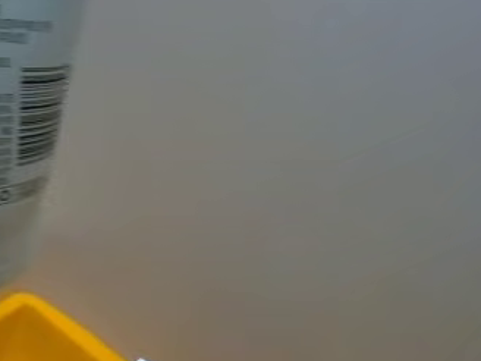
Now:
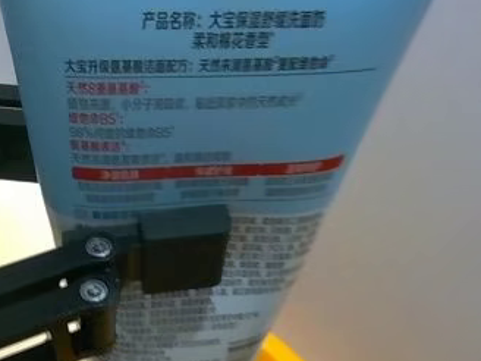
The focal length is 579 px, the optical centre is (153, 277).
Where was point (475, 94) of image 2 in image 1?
[248, 78]
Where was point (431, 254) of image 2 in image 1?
[222, 232]
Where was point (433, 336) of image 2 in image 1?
[229, 314]
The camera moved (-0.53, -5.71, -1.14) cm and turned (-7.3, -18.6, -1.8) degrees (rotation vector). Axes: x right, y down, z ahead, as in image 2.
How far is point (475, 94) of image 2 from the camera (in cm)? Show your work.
Match in image 1: (248, 78)
Lens distortion: small
Without the rotation = (248, 78) rotated by (7.3, 18.6, 1.8) degrees = (482, -33)
Parallax in y = -33 − 94 = -127 px
Pixels from centre = -33 − 277 = -310 px
Depth = (focal length × move down − pixels from centre × move ahead) ÷ parallax = (579 × (-5.71) − (-310) × (-1.14)) ÷ (-127) = (-3306.09 − 353.4) ÷ (-127) = -3659.49 ÷ (-127) = 28.8 cm
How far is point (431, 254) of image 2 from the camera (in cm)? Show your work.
Match in image 1: (222, 232)
Lens distortion: small
Without the rotation = (222, 232) rotated by (7.3, 18.6, 1.8) degrees = (435, 153)
Parallax in y = 153 − 254 = -101 px
Pixels from centre = 153 − 277 = -124 px
Depth = (focal length × move down − pixels from centre × move ahead) ÷ parallax = (579 × (-5.71) − (-124) × (-1.14)) ÷ (-101) = (-3306.09 − 141.36) ÷ (-101) = -3447.45 ÷ (-101) = 34.1 cm
